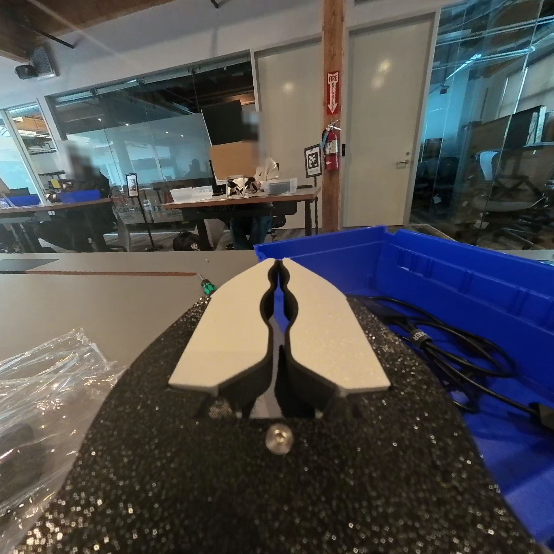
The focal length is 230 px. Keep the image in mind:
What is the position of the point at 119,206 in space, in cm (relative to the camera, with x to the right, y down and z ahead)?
(-294.8, -131.6, 435.3)

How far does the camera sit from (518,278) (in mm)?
207

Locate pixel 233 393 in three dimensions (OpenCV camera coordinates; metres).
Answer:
(-0.012, 0.033, 0.067)

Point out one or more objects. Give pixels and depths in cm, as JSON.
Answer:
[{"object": "glossy blue moulded-plastic bin", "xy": [449, 278], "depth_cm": 26.5}, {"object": "matt grey tabletop", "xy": [90, 302], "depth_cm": 42.0}]

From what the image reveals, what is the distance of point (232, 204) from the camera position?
1709 millimetres

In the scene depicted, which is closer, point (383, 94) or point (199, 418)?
point (199, 418)

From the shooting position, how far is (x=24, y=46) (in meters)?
3.610

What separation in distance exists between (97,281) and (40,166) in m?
6.397

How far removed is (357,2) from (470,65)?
1.564m

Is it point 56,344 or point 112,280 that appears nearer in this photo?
point 56,344

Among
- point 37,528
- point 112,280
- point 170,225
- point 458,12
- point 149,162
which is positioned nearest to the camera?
point 37,528

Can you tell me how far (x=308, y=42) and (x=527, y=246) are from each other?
11.279ft

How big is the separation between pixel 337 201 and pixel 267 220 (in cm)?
76.0

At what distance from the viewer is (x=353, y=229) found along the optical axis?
34.9 cm

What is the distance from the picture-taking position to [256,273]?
0.111m

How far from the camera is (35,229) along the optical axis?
2627mm

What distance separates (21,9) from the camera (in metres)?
3.279

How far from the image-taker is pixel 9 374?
10.08 inches
